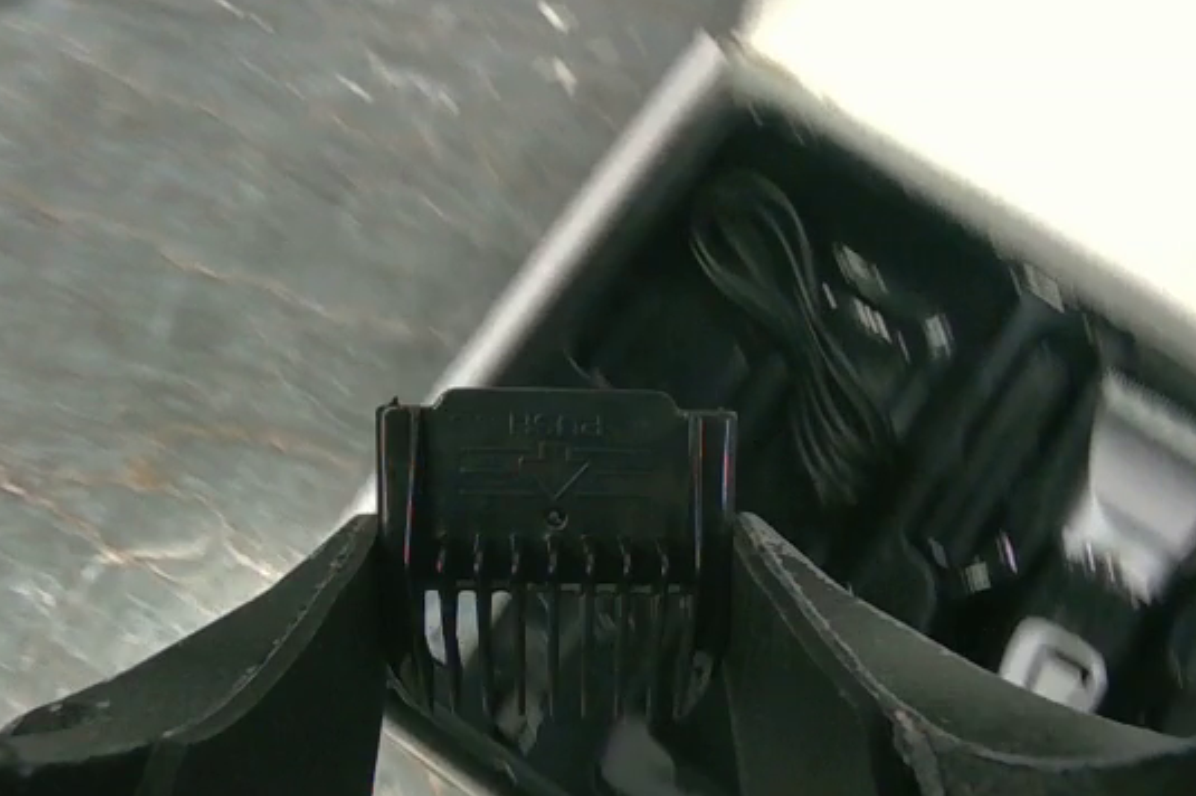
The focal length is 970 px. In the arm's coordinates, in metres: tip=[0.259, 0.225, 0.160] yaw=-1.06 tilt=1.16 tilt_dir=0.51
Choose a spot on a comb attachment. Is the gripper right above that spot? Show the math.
Comb attachment: at (555, 488)
Spot straight below the gripper: (560, 535)
Gap right in the image ≈ -0.001 m
Gap up in the image ≈ 0.003 m
Image right, in the arm's axes = (cos(yaw), sin(yaw)) = (cos(-1.06), sin(-1.06)) = (0.489, -0.872)
Image up, in the arm's axes = (-sin(yaw), cos(yaw)) = (0.872, 0.489)
Move = gap right × image right + gap up × image up = -0.001 × (0.489, -0.872) + 0.003 × (0.872, 0.489) = (0.002, 0.002) m
New position = tip + move = (0.259, 0.225) + (0.002, 0.002) = (0.261, 0.227) m
Distance to move = √(0.002² + 0.002²) = 0.003 m
Lined up (within 0.02 m)? 0.003 < 0.02, so yes
